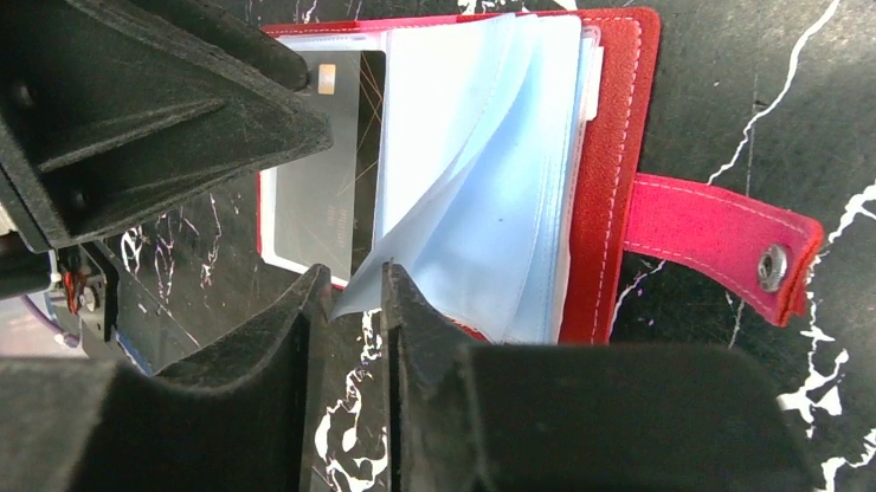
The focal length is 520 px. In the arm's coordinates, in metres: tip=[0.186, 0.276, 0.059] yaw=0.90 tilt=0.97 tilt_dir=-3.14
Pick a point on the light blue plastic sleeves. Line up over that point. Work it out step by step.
Light blue plastic sleeves: pixel (469, 185)
Going straight down, the gripper lands at: (407, 256)
Offset right in the picture ≈ 0.019 m
Offset up in the picture ≈ 0.024 m
Picture right, in the arm's axes = (cos(yaw), sin(yaw)) = (cos(0.90), sin(0.90)) = (0.622, 0.783)
Picture up, in the arm's axes = (-sin(yaw), cos(yaw)) = (-0.783, 0.622)
Move = offset right × picture right + offset up × picture up = 0.019 × (0.622, 0.783) + 0.024 × (-0.783, 0.622) = (-0.007, 0.030) m
New position = tip + move = (0.186, 0.276) + (-0.007, 0.030) = (0.179, 0.306) m
Length of the move = √((-0.007)² + 0.030²) = 0.031 m
Lined up before moving (within 0.02 m)? 0.031 ≥ 0.02, so no
